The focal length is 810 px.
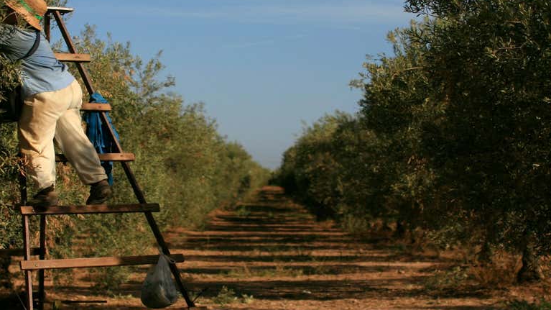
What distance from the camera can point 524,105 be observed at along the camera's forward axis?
791cm

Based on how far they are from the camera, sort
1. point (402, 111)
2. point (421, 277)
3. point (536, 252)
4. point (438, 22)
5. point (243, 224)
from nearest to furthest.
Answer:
point (536, 252) → point (438, 22) → point (402, 111) → point (421, 277) → point (243, 224)

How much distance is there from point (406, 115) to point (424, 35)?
25.9ft

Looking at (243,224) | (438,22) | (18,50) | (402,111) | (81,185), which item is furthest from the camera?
(243,224)

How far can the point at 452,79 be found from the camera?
8669mm

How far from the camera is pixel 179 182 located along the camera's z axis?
35.3 m

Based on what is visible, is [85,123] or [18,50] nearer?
[18,50]

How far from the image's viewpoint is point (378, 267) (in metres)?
24.9

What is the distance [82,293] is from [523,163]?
12701 millimetres

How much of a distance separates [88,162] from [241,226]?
41665 millimetres

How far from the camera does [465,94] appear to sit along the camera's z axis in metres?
8.59

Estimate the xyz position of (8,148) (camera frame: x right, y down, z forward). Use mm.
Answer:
(-2526, -61, 7609)

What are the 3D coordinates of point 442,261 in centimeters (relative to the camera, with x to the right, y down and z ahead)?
(519, 332, 2556)

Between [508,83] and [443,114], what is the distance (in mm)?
6604

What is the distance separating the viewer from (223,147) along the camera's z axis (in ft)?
201

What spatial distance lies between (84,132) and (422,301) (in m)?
11.3

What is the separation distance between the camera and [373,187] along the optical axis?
80.1 ft

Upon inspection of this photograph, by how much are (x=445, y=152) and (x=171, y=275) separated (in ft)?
12.4

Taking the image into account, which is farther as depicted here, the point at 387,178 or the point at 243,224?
the point at 243,224

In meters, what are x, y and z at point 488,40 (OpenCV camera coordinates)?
(2.05, -1.10, 7.91)

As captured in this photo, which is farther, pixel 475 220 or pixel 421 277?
pixel 421 277

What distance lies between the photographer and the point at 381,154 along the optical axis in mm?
22193

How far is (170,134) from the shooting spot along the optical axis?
28.3 metres
